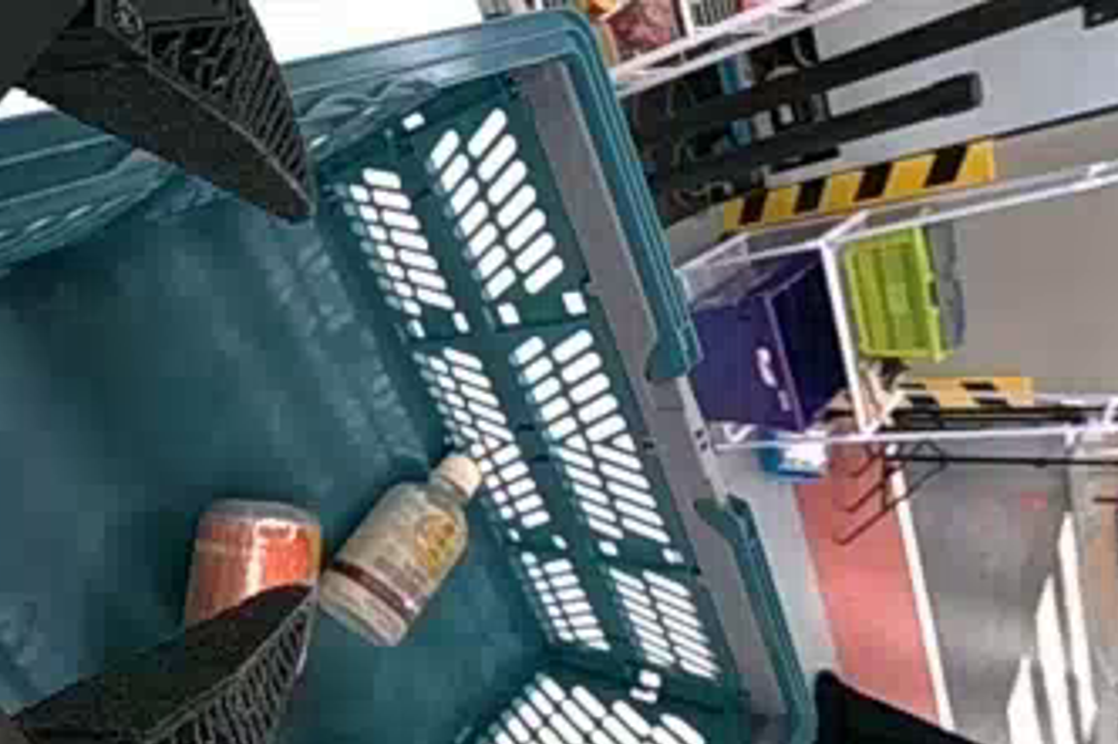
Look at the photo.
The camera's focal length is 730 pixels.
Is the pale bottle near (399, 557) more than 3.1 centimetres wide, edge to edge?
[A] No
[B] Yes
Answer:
B
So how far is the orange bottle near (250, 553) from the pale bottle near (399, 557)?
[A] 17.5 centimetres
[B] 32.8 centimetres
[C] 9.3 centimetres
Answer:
C
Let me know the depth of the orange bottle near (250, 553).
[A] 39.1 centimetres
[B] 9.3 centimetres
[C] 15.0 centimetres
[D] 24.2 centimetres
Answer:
A
